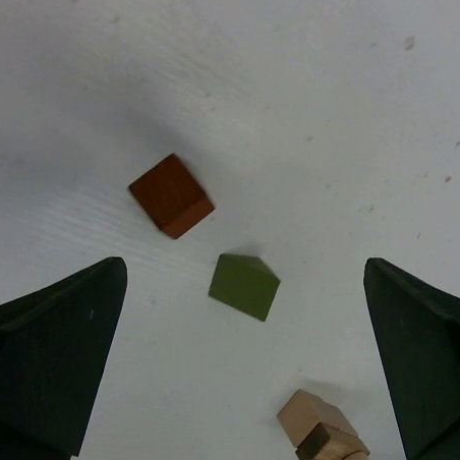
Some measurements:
What's the camera depth reading for the olive-green block near (x=243, y=284), in centimeters? Number only. -> 23.3
my fingertips and the tan block near (x=304, y=411), less than 46cm apart? -> yes
